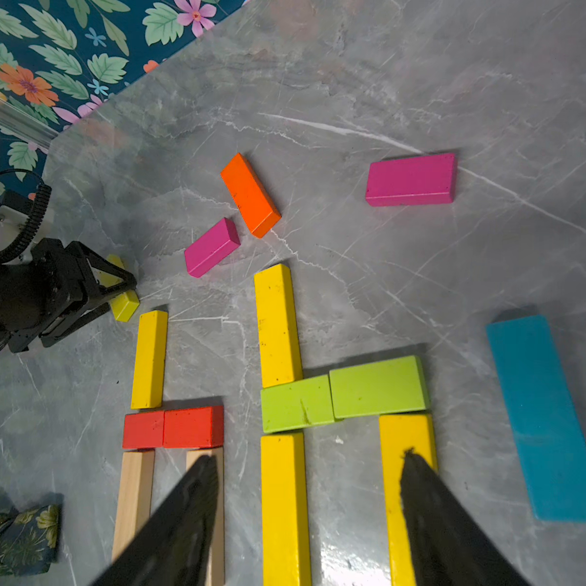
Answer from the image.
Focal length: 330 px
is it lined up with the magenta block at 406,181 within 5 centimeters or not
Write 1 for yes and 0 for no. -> 0
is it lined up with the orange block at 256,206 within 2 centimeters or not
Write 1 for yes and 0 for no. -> 0
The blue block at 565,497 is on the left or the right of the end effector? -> Right.
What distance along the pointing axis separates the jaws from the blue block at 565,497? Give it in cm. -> Around 3.5 centimeters.
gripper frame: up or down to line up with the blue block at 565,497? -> Down.
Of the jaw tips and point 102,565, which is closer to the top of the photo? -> The jaw tips.
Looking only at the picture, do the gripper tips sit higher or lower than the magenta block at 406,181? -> Lower.
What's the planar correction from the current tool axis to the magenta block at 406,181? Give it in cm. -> Right 7.6 centimeters, then up 4.6 centimeters.
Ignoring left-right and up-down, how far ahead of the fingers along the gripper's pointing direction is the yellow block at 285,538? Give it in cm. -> Around 6.4 centimeters.
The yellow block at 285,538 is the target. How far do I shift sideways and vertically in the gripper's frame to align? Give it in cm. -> Left 0.8 centimeters, then down 15.1 centimeters.
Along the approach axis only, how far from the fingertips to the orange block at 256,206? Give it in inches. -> Around 9.5 inches.
